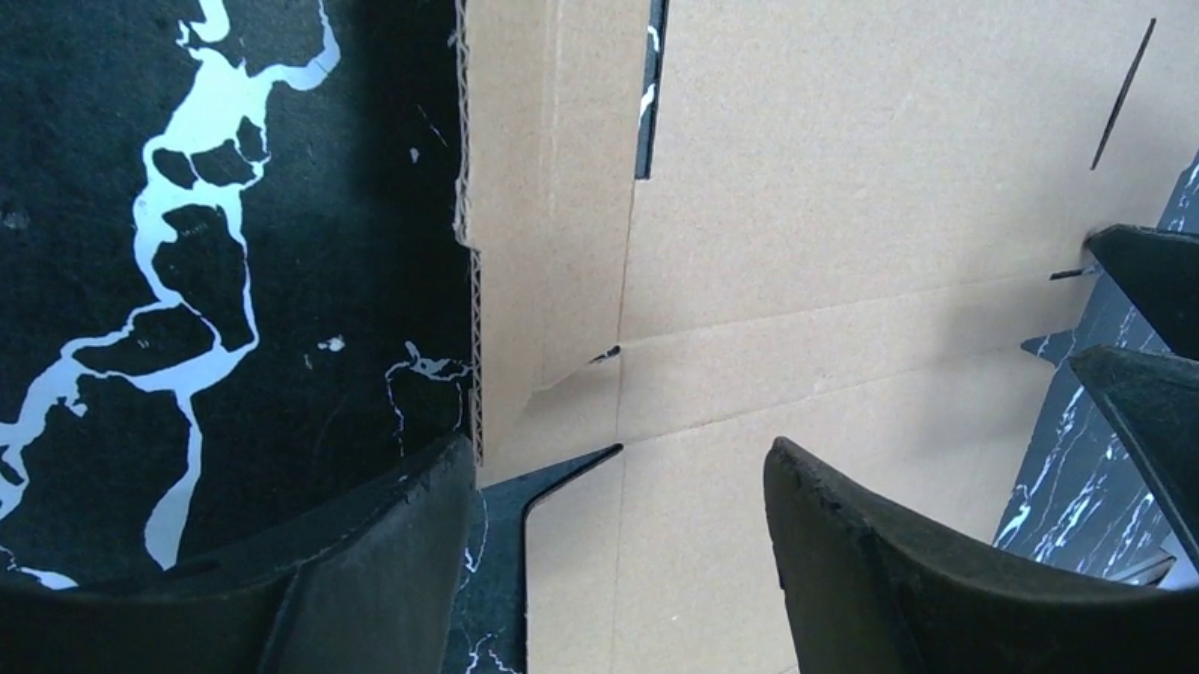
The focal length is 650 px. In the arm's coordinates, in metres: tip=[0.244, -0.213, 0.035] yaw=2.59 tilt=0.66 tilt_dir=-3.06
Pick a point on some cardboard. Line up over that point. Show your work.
Cardboard: pixel (814, 285)
Spot straight below the gripper: (578, 408)
Offset right in the picture ≈ 0.076 m
Offset up in the picture ≈ 0.018 m
Picture right, in the arm's axes = (cos(yaw), sin(yaw)) = (cos(2.59), sin(2.59)) = (-0.852, 0.524)
Picture up, in the arm's axes = (-sin(yaw), cos(yaw)) = (-0.524, -0.852)
Move = offset right × picture right + offset up × picture up = 0.076 × (-0.852, 0.524) + 0.018 × (-0.524, -0.852) = (-0.074, 0.024) m
Goal = tip + move = (0.244, -0.213) + (-0.074, 0.024) = (0.170, -0.189) m
Length of the move = √((-0.074)² + 0.024²) = 0.078 m
Lined up to begin with (within 0.02 m)? 0.078 ≥ 0.02, so no
